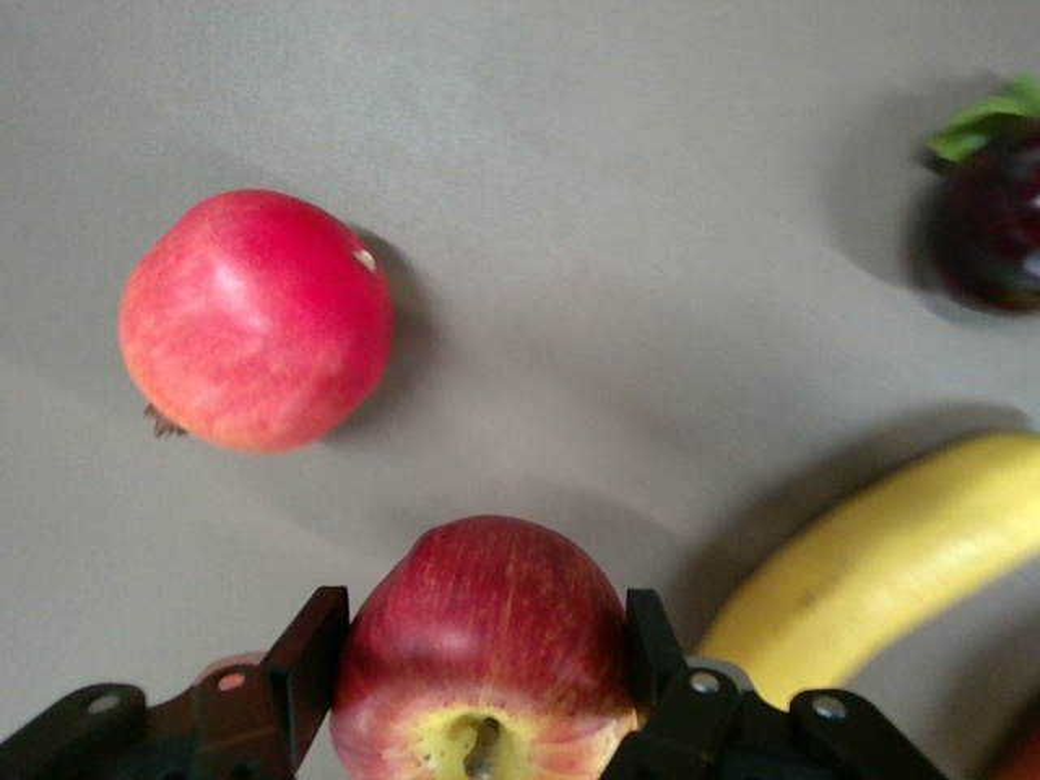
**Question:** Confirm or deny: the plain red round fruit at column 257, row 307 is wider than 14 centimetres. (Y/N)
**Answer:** N

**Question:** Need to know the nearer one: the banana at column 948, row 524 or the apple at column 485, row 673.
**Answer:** apple

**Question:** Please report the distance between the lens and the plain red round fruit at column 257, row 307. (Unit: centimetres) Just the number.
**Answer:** 16

